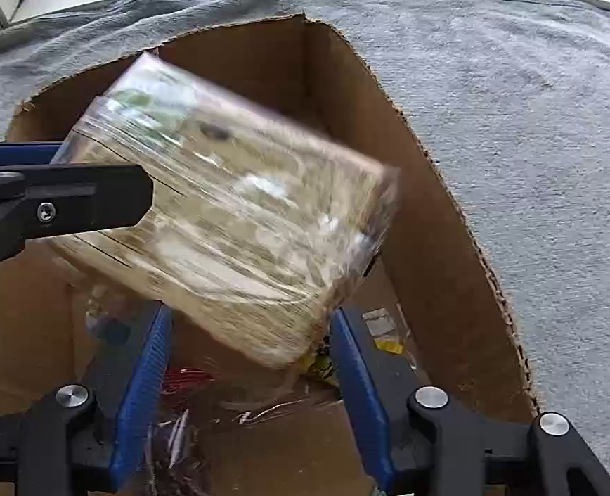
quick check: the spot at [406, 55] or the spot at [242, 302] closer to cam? the spot at [242, 302]
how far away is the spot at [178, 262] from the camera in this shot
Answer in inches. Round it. ~4 inches
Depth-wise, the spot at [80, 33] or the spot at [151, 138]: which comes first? the spot at [151, 138]
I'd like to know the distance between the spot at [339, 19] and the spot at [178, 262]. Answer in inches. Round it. ~10 inches
